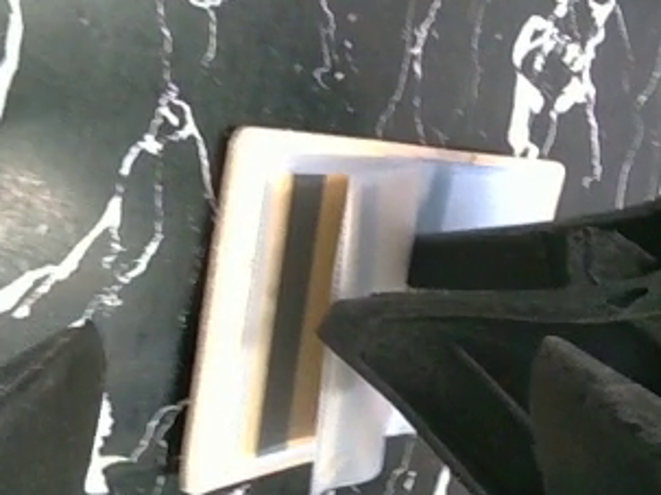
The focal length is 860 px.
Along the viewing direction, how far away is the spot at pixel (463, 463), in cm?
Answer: 21.2 centimetres.
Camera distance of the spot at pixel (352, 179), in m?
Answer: 0.251 metres.
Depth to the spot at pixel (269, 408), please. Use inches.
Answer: 10.1 inches.
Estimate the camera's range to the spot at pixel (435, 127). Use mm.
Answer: 280 millimetres.
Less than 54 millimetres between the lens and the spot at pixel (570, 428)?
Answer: No.
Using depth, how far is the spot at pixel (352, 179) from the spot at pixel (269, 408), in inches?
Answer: 2.8 inches.
